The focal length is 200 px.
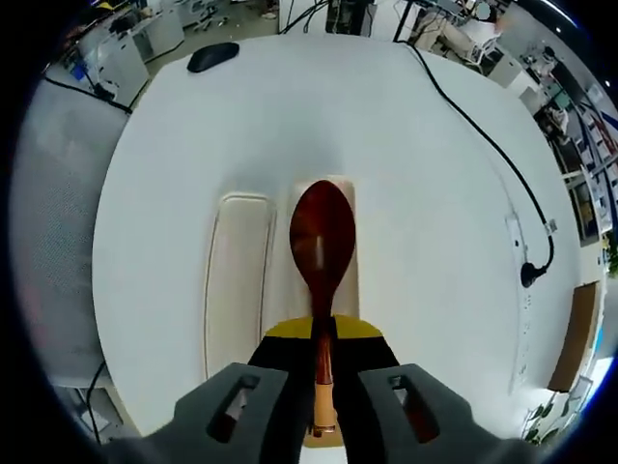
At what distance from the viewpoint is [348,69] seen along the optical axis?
9.81 inches

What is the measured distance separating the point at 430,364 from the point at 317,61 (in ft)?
1.40

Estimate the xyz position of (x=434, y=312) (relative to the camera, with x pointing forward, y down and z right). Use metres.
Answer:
(0.158, 0.083, 0.107)

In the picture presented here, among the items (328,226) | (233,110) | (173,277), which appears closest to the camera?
(328,226)

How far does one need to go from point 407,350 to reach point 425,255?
0.09 meters

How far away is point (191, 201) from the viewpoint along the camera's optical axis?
0.559 ft

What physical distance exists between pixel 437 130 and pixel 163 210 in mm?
349

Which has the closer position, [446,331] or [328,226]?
[328,226]

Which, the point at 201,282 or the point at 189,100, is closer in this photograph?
the point at 201,282

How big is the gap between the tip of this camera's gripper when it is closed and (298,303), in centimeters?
3.6

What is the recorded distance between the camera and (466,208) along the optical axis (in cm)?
19.3

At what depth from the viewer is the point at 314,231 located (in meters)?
0.12

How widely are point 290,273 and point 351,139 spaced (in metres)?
0.15

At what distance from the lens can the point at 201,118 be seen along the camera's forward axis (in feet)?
0.66

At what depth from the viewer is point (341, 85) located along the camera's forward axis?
23.3cm

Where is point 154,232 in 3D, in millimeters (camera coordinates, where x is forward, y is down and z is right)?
(158, 8, -168)

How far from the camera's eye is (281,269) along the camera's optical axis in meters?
0.16

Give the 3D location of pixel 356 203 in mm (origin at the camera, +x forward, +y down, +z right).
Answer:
(182, -19, 33)

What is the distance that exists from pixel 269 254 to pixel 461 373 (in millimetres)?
242

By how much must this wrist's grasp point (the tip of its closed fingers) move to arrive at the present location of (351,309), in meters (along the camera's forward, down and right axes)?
(0.026, 0.013, 0.014)

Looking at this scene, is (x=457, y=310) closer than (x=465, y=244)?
Yes

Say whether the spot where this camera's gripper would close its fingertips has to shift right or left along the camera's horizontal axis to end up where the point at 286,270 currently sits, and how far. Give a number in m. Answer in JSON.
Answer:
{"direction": "left", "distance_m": 0.038}

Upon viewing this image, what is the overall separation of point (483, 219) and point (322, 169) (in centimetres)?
20.3

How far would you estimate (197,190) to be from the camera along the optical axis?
0.17 meters

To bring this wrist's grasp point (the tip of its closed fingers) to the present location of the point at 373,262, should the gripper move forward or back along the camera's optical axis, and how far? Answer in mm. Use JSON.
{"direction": "forward", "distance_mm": 40}

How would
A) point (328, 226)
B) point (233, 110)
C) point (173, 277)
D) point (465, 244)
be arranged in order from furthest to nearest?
point (233, 110) > point (465, 244) > point (173, 277) > point (328, 226)

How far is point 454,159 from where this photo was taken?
8.37 inches
